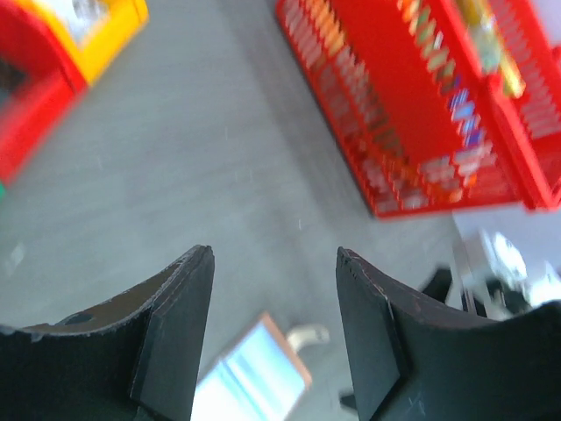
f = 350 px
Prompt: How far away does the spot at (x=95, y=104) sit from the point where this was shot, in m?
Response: around 0.356 metres

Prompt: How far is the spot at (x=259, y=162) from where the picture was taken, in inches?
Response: around 18.0 inches

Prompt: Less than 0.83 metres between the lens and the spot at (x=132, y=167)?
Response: yes

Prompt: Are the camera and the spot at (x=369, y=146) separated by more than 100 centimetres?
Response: no

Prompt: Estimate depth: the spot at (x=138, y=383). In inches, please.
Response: around 2.8 inches

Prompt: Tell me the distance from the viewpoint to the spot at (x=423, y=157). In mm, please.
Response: around 438 millimetres

